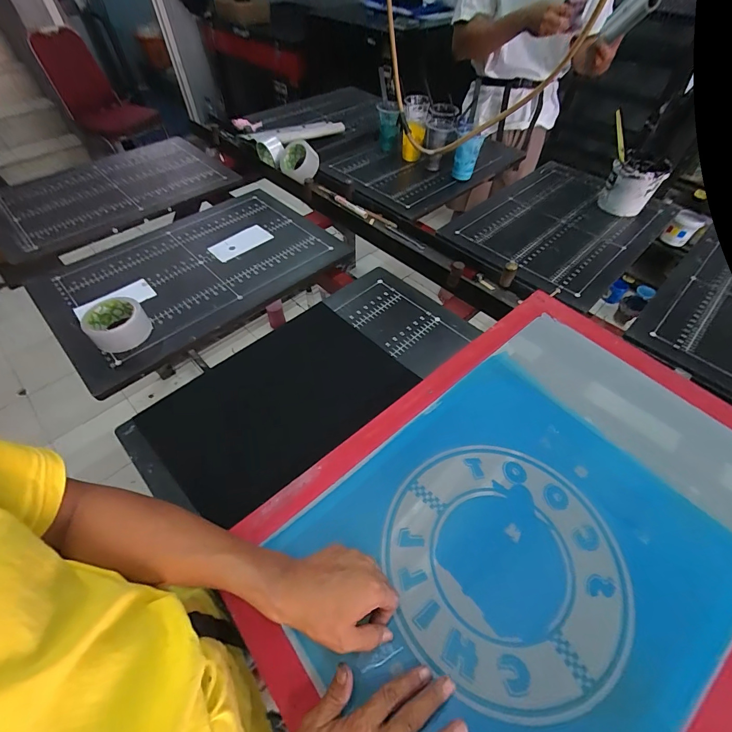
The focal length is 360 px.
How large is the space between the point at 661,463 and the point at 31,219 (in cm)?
152.3

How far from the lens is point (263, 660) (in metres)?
0.370

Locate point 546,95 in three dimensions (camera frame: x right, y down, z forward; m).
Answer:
(0.672, -1.007, 1.336)

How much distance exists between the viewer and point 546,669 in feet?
1.189

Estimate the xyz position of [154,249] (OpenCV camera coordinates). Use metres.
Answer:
(-0.511, -0.282, 0.869)

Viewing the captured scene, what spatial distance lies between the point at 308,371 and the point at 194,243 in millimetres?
498

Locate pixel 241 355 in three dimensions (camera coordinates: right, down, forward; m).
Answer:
(-0.232, -0.020, 0.669)

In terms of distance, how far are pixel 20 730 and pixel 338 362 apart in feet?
1.816

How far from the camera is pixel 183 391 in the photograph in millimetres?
623

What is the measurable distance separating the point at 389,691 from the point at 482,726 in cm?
9.3

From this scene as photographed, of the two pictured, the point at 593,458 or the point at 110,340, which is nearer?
the point at 593,458

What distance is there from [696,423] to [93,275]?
1184 mm

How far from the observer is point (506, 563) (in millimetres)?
416

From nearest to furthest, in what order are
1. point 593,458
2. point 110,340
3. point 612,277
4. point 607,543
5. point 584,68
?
point 607,543 < point 593,458 < point 110,340 < point 612,277 < point 584,68

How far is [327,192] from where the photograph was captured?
103.7 centimetres

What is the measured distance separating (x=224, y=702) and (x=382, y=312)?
23.93 inches

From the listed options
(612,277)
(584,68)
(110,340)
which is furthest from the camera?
(584,68)

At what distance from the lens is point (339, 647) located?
0.331m

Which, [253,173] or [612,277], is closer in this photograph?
[612,277]

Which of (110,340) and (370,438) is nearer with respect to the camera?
(370,438)

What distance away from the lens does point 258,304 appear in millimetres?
758

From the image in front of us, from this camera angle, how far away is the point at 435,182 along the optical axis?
1140 millimetres

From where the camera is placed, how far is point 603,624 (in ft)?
1.246
